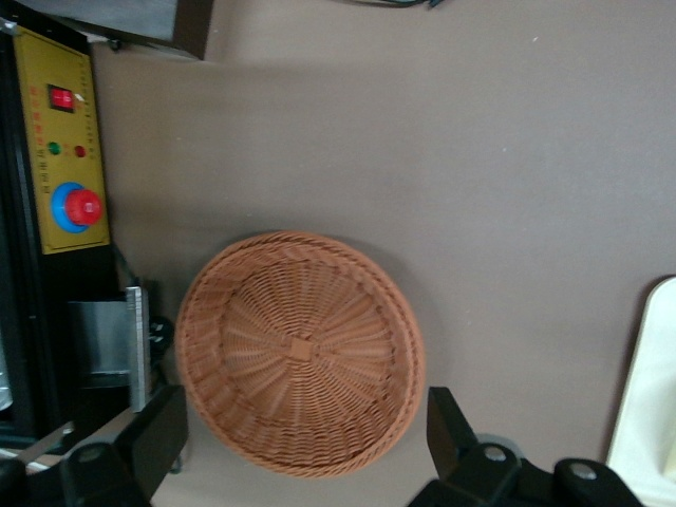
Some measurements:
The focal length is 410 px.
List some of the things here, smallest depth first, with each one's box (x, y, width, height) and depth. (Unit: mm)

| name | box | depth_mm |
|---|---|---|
| black and yellow control box | [0, 0, 120, 447] | 447 |
| white plastic tray | [607, 278, 69, 229] | 455 |
| round wicker basket | [176, 232, 249, 245] | 497 |

